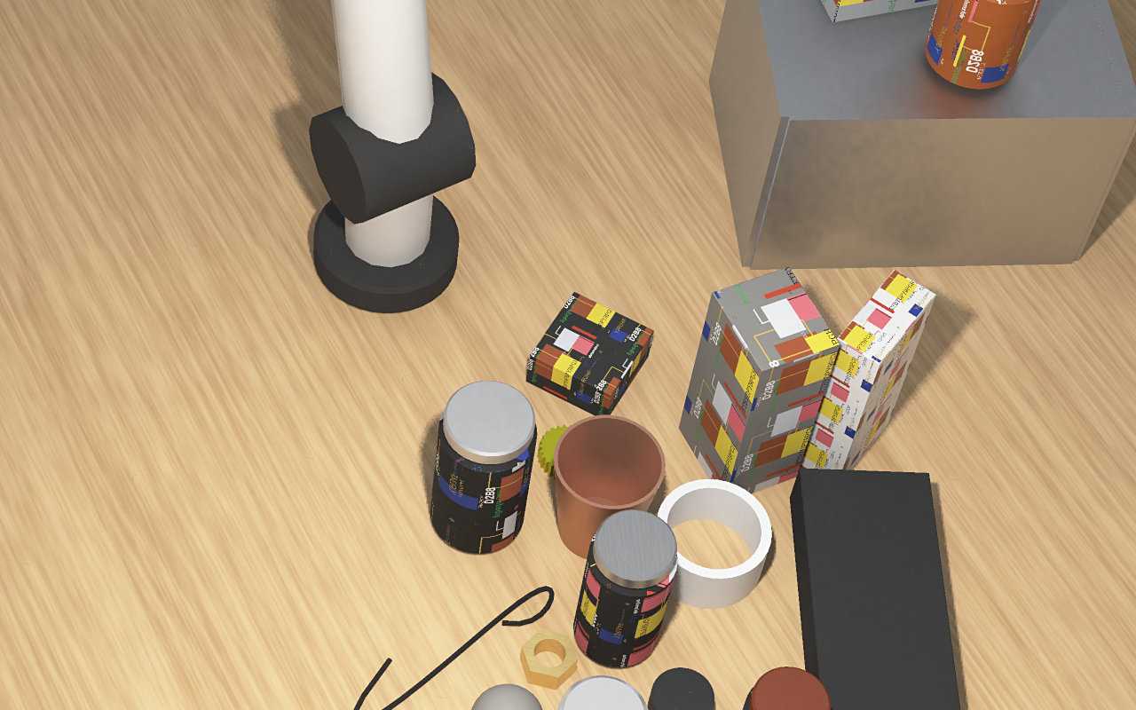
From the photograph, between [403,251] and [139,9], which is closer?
[403,251]

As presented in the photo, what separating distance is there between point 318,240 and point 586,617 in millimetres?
432

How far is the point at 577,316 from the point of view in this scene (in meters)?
1.999

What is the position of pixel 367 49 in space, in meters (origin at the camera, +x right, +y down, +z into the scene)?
(-0.155, -0.237, 1.835)

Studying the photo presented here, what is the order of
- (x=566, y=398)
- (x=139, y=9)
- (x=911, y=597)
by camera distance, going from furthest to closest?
(x=139, y=9)
(x=566, y=398)
(x=911, y=597)

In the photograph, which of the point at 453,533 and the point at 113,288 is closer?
the point at 453,533

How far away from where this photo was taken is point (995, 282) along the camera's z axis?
2119 millimetres

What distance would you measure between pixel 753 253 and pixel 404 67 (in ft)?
1.300

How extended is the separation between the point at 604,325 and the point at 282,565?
343mm

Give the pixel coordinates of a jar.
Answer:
[626, 587]

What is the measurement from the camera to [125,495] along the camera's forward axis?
6.227 feet

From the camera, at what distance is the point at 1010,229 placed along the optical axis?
208.9 cm

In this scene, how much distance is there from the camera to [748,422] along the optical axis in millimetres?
1854

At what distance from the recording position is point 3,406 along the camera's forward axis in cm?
193.6

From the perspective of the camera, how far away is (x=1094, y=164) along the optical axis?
2026mm

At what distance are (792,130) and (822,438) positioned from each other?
25.5 cm

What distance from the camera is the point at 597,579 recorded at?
1.762 m

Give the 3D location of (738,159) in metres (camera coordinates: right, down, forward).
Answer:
(0.152, -0.174, 2.103)
